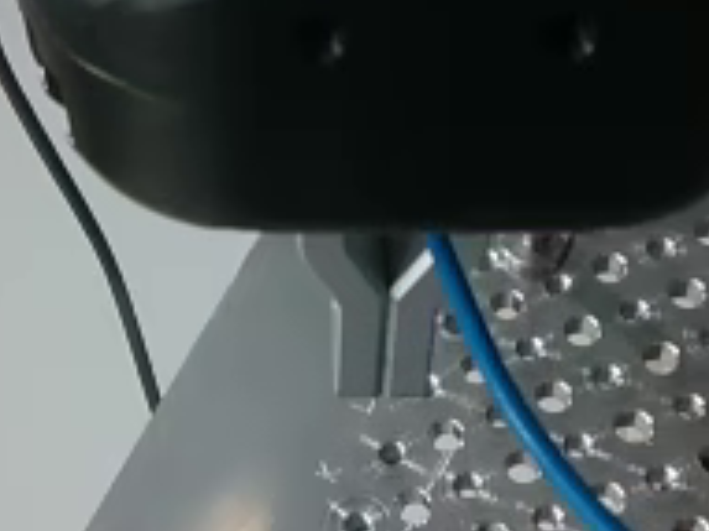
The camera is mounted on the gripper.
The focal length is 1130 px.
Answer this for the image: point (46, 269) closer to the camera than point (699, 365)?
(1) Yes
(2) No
(2) No

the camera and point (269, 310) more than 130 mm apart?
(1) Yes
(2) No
(1) Yes

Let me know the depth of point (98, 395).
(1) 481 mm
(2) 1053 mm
(2) 1053 mm

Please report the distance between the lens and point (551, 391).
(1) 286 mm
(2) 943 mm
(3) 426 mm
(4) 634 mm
(1) 286 mm

